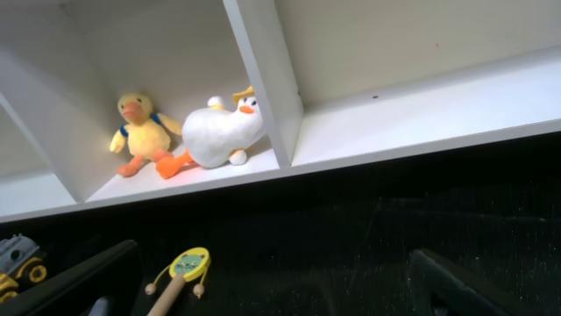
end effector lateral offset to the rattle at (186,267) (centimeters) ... 11.4 to the left
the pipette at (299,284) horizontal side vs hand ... not in view
